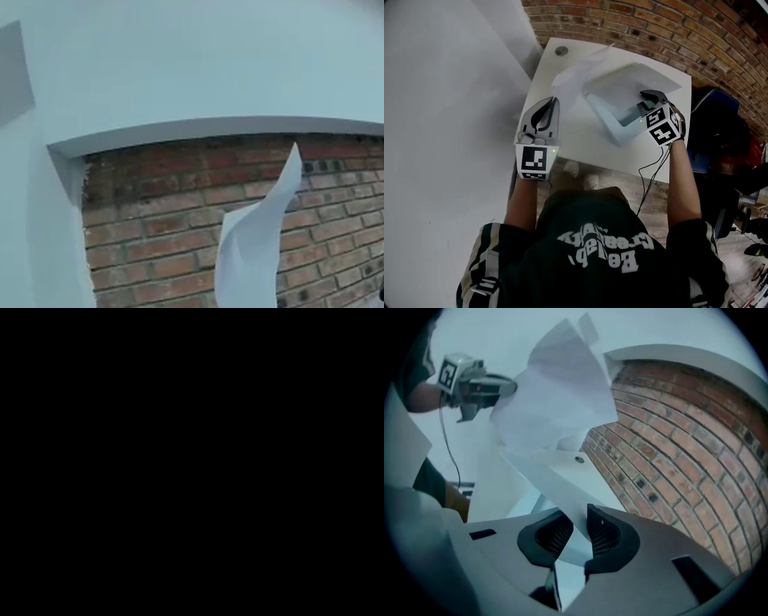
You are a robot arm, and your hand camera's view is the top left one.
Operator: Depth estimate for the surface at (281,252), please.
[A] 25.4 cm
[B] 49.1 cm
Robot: B
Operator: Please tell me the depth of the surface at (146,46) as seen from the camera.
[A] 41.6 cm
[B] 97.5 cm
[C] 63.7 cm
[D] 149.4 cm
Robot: C
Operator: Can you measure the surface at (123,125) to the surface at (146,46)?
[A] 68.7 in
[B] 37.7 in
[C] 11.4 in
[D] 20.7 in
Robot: C
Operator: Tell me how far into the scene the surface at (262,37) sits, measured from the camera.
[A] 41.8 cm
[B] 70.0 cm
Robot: B
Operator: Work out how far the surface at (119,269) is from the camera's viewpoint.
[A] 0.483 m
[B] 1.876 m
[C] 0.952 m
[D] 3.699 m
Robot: A
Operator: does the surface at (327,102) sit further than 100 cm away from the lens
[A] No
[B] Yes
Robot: A
